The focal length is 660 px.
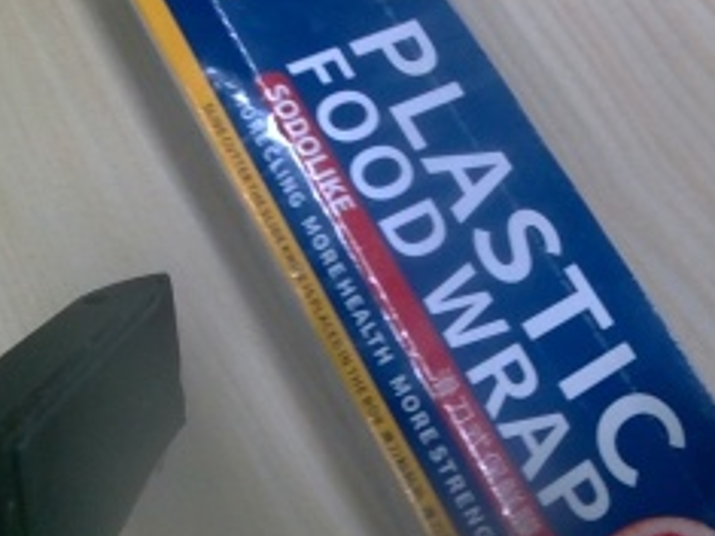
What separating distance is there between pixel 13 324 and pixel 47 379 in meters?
0.10

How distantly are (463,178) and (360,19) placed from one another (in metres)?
0.03

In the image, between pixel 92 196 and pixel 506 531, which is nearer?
pixel 506 531

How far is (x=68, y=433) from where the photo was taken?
0.07 metres

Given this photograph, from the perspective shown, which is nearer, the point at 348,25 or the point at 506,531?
the point at 506,531

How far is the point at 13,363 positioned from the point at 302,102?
0.06m

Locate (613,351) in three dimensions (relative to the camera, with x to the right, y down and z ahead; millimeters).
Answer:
(39, 13, 99)

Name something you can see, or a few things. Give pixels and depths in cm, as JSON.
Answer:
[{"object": "plastic wrap box", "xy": [448, 260], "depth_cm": 10.2}]

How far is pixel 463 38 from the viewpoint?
11.5cm

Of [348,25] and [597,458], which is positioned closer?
[597,458]

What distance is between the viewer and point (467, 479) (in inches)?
3.67

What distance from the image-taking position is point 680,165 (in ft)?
0.53

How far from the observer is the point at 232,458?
148 mm

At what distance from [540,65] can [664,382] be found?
0.10 meters

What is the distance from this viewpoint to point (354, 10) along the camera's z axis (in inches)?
4.57

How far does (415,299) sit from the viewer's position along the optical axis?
0.10 meters

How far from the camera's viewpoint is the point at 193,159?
0.548 feet

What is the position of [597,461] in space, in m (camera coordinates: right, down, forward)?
(0.035, 0.028, 0.094)
